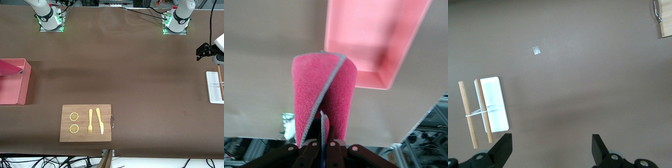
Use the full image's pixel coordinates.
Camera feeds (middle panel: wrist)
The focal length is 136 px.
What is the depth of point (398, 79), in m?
0.587
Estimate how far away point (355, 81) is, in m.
0.207
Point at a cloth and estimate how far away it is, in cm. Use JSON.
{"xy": [325, 94], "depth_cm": 18.2}
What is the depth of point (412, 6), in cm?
38.3
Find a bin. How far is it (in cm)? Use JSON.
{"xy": [374, 39], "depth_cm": 47.6}
